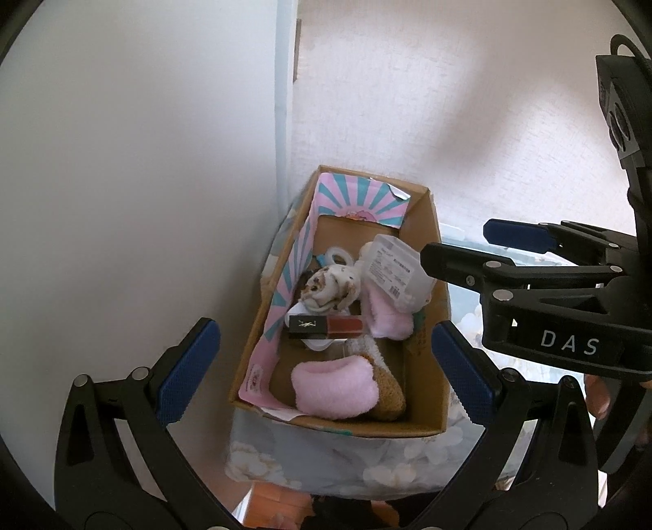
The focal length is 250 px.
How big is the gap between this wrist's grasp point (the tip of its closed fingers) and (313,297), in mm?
150

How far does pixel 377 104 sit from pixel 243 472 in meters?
0.48

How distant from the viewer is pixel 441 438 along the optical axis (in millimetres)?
249

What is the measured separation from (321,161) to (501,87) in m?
0.29

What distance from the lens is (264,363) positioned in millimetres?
240

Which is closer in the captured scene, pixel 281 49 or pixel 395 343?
pixel 281 49

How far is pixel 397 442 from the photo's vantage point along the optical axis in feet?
0.80

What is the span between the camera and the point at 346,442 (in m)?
0.24

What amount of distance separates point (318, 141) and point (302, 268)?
0.619ft

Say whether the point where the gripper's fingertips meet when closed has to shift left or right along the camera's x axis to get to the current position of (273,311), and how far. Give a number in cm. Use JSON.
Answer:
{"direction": "left", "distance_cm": 5.1}

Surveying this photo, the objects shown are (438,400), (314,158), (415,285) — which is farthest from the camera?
(314,158)

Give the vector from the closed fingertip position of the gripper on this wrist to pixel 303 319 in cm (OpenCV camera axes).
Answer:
(-2.2, 2.4, 13.3)

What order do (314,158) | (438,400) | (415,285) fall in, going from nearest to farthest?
(438,400)
(415,285)
(314,158)

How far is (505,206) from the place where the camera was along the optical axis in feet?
1.09

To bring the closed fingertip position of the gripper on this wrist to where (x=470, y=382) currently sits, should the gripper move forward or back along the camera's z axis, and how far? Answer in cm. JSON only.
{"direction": "back", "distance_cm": 6.0}

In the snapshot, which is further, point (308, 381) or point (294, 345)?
point (294, 345)

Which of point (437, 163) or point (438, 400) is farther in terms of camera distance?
point (437, 163)

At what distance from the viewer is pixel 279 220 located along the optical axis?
384mm

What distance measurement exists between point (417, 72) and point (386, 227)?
0.26 meters

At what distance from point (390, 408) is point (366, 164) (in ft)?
1.07

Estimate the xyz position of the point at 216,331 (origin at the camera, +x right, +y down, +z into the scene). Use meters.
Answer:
(-0.048, 0.029, 0.101)

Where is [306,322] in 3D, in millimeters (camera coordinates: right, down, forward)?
(-19, 62, 262)

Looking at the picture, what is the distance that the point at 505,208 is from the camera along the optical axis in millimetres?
335

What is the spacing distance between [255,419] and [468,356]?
261 mm

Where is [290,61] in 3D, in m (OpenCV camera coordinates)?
(-0.041, -0.240, 0.225)

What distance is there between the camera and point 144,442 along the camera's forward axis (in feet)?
0.12

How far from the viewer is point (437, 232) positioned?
0.30m
